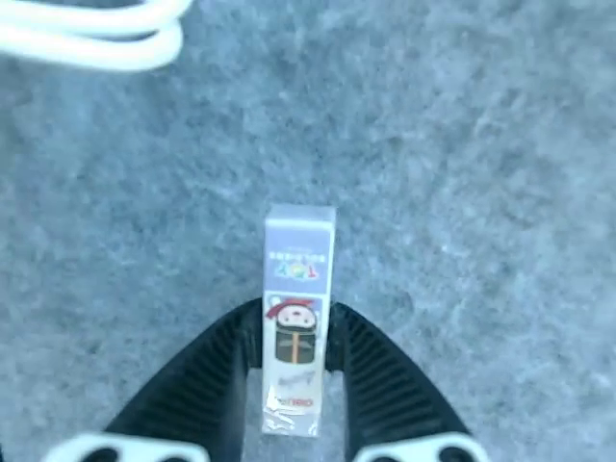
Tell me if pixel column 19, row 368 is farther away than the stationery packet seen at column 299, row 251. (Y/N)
Y
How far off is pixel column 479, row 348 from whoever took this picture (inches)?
about 5.7 inches
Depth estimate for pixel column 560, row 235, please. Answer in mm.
about 136 millimetres
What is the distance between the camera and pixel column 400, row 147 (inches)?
about 5.2 inches
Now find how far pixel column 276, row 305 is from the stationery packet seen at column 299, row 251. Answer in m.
about 0.016 metres
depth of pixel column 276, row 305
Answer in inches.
about 4.4 inches
